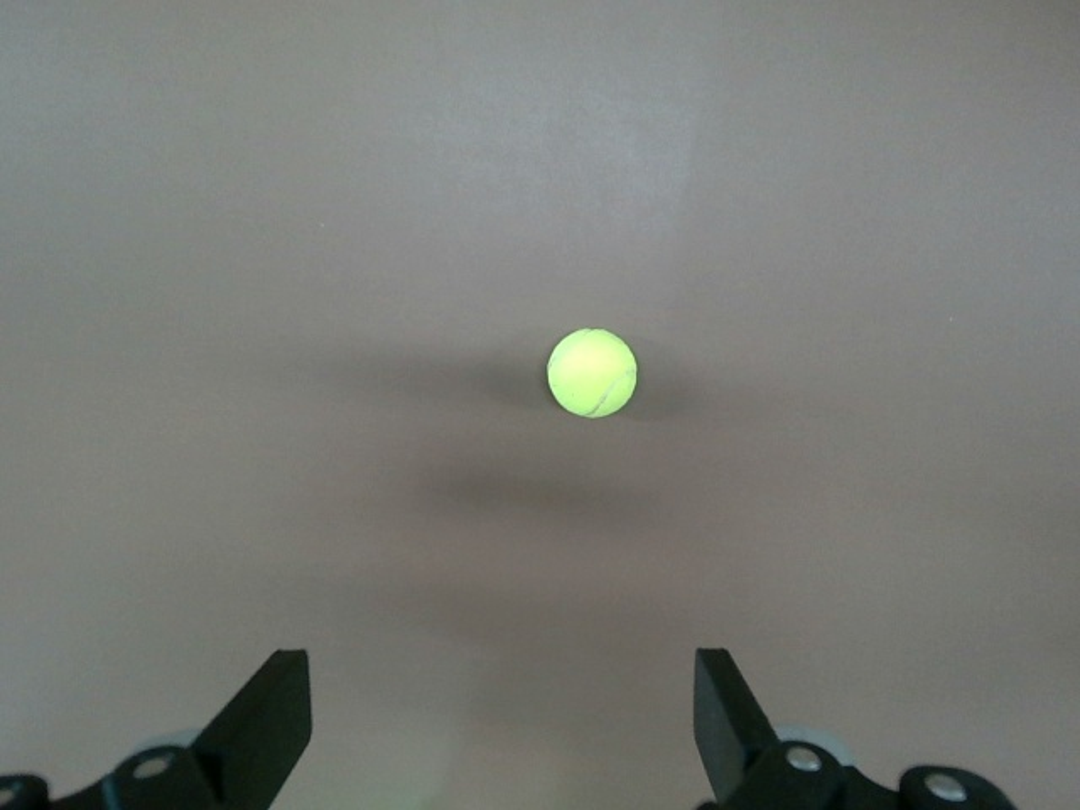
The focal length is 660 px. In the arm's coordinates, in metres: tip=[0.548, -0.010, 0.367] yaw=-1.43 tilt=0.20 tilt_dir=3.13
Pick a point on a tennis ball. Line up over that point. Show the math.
Tennis ball: at (591, 367)
Spot straight below the gripper: (545, 360)
Offset right in the image ≈ 0.035 m
Offset up in the image ≈ 0.004 m
Image right, in the arm's axes = (cos(yaw), sin(yaw)) = (cos(-1.43), sin(-1.43)) = (0.140, -0.990)
Image up, in the arm's axes = (-sin(yaw), cos(yaw)) = (0.990, 0.140)
Move = offset right * image right + offset up * image up = 0.035 * (0.140, -0.990) + 0.004 * (0.990, 0.140) = (0.009, -0.034) m
Target = tip + move = (0.548, -0.010) + (0.009, -0.034) = (0.557, -0.044) m
Length of the move = sqrt(0.009^2 + (-0.034)^2) = 0.035 m
Lined up before the move (within 0.02 m)? 0.035 >= 0.02, so no
